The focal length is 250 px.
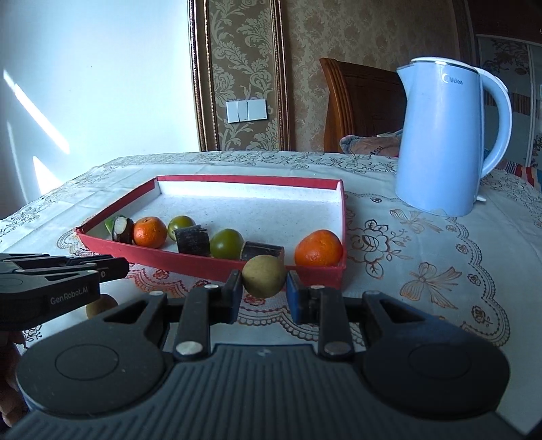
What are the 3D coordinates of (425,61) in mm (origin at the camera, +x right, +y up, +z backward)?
(233, 220, -256)

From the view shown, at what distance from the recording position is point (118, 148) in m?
0.898

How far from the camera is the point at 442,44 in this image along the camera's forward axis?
1.432 m

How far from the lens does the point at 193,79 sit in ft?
2.813

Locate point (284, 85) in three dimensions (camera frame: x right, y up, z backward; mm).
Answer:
(91, 575, -1020)

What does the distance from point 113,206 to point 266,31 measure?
39.01 inches

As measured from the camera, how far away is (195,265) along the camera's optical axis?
0.221m

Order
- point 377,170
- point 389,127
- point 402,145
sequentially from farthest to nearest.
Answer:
point 389,127 > point 377,170 > point 402,145

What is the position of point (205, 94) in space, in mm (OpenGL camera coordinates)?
(-228, 471, -902)

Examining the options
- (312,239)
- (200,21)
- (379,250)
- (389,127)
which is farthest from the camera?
(389,127)

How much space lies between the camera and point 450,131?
269mm

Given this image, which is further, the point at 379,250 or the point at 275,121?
the point at 275,121

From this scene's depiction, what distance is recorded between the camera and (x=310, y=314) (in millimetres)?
95

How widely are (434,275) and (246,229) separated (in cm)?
22.1

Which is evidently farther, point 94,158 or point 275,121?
point 275,121

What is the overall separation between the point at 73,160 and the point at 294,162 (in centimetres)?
92.0

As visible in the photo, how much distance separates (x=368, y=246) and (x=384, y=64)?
5.119 ft

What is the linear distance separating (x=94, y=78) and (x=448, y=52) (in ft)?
8.876

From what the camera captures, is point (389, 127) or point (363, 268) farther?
point (389, 127)

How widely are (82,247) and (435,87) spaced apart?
21.35 inches

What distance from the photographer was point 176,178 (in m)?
0.415

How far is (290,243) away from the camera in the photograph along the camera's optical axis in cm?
27.6

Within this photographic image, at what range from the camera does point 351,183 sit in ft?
1.394
